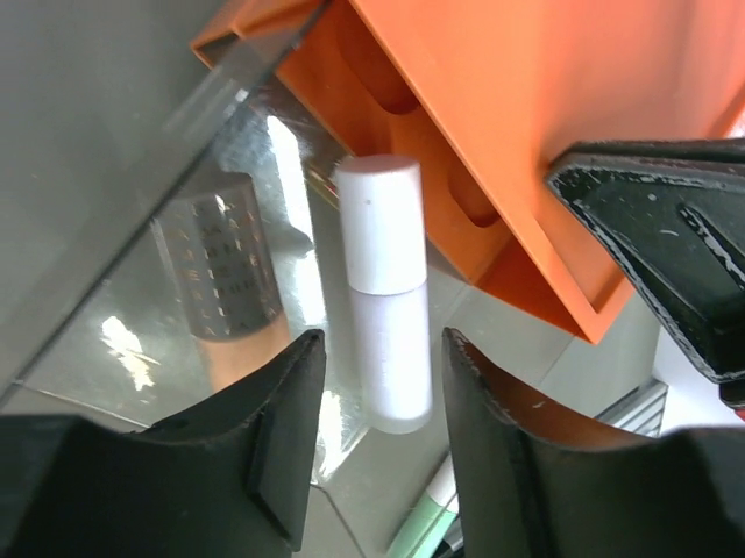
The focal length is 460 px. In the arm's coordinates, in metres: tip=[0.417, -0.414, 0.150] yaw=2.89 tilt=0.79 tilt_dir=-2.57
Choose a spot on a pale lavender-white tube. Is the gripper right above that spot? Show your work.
Pale lavender-white tube: at (382, 291)
Going straight down, the gripper lands at: (364, 327)
Error right in the picture ~ 0.006 m
Error up in the picture ~ 0.013 m
Picture right, in the arm's axes = (cos(yaw), sin(yaw)) = (cos(2.89), sin(2.89)) = (-0.969, 0.249)
Picture up, in the arm's axes = (-sin(yaw), cos(yaw)) = (-0.249, -0.969)
Move = error right * picture right + error up * picture up = 0.006 * (-0.969, 0.249) + 0.013 * (-0.249, -0.969) = (-0.009, -0.011) m
Goal = tip + move = (0.417, -0.414) + (-0.009, -0.011) = (0.408, -0.425) m
Distance to move = sqrt((-0.009)**2 + (-0.011)**2) = 0.014 m
Lined up (within 0.02 m)? 0.014 < 0.02, so yes
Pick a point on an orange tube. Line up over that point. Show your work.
Orange tube: at (228, 273)
Going straight down, the gripper lands at: (364, 327)
Error right in the picture ~ -0.040 m
Error up in the picture ~ 0.024 m
Picture right, in the arm's axes = (cos(yaw), sin(yaw)) = (cos(2.89), sin(2.89)) = (-0.969, 0.249)
Picture up, in the arm's axes = (-sin(yaw), cos(yaw)) = (-0.249, -0.969)
Move = error right * picture right + error up * picture up = -0.040 * (-0.969, 0.249) + 0.024 * (-0.249, -0.969) = (0.033, -0.033) m
Goal = tip + move = (0.417, -0.414) + (0.033, -0.033) = (0.450, -0.447) m
Distance to move = sqrt(0.033**2 + (-0.033)**2) = 0.047 m
Lined up before the move (within 0.02 m)? 0.047 >= 0.02, so no
